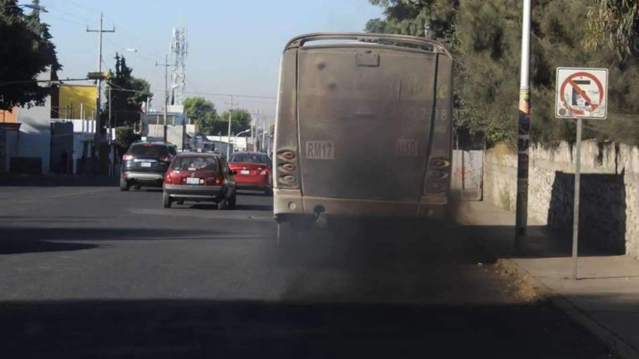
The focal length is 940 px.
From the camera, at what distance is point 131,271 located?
13.3m

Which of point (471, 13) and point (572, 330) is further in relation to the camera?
point (471, 13)

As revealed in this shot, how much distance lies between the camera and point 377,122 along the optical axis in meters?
14.2

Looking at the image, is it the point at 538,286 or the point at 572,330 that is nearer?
the point at 572,330

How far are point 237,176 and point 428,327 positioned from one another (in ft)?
89.1

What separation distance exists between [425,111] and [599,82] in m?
2.56

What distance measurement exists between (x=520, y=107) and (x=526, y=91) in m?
0.32

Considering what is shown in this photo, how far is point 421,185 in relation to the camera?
47.1 feet

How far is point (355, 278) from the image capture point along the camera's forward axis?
13391 mm

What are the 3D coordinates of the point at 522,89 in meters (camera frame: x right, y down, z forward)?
(3.55, -1.57, 16.42)

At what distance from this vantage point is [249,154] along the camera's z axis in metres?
36.8

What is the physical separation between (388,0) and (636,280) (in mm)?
24735

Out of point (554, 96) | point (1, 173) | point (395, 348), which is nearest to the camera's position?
point (395, 348)

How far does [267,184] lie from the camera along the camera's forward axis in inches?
1446

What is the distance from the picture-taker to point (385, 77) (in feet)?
46.5

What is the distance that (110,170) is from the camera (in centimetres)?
7088

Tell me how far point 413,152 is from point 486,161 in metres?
20.9

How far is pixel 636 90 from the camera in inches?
672

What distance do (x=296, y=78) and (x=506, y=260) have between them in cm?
464

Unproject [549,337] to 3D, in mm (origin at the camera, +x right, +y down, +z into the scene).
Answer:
(2329, 1601, 9516)

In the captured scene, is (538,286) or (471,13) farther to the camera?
(471,13)

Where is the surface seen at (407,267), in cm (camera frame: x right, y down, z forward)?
(140, 140, 1508)

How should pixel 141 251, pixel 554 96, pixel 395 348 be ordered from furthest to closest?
pixel 554 96 > pixel 141 251 > pixel 395 348
